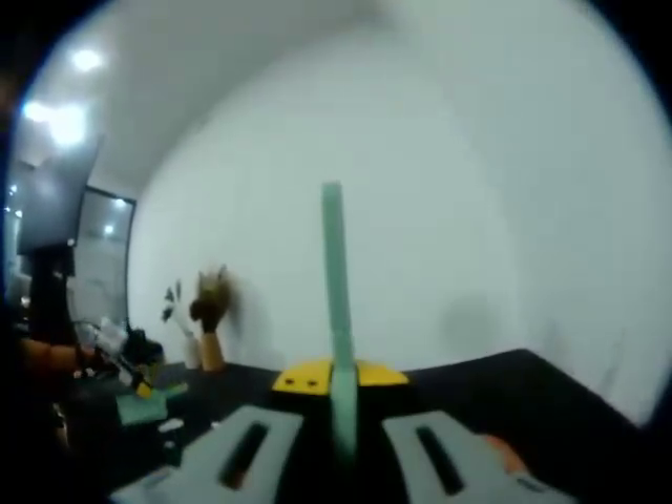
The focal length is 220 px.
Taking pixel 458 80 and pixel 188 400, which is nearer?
pixel 188 400

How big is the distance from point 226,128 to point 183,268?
81.7 cm

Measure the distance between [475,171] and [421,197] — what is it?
0.567ft

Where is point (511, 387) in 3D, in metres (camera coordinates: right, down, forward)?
(0.269, 0.218, 0.228)

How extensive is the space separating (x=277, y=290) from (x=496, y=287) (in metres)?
0.62

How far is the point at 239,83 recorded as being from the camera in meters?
1.08

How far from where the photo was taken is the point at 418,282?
51.3 centimetres

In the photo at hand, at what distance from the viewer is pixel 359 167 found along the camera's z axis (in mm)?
616

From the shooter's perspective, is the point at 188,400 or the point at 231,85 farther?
the point at 231,85

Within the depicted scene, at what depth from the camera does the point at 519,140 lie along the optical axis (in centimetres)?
43.3

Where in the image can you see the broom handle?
(336, 303)

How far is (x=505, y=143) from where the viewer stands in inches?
17.71

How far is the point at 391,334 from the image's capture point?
0.52 m

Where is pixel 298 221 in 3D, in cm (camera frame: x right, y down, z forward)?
(-14.5, -10.0, 67.0)

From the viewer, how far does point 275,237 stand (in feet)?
2.29

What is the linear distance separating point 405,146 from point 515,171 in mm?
326

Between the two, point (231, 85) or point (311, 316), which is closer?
point (311, 316)

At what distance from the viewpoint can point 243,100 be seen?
98.6 cm
